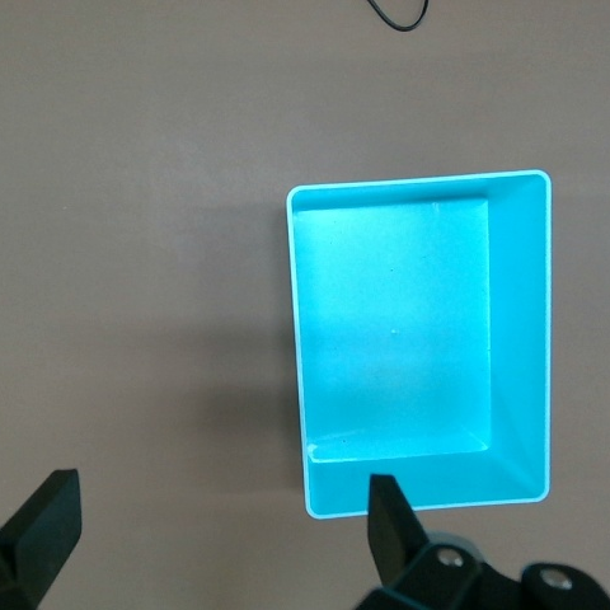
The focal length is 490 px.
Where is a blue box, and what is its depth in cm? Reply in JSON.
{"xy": [423, 276], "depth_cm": 54.8}
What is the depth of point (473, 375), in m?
0.561
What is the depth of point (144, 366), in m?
0.559
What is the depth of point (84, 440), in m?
0.568
